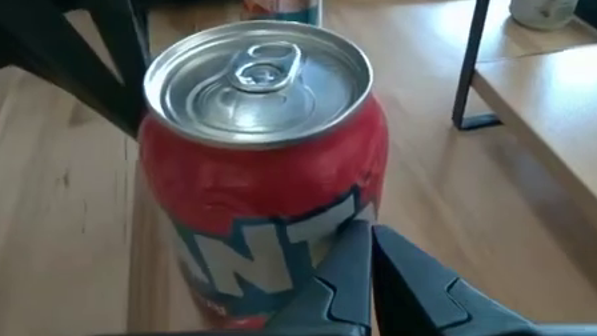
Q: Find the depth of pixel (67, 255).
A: It's 21.8 cm away.
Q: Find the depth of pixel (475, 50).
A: It's 24.7 cm away.
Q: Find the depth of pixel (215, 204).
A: It's 10.1 cm away.
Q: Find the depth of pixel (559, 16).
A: It's 36.9 cm away.
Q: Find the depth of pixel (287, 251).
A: It's 10.7 cm away.
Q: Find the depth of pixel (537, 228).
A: It's 22.1 cm away.
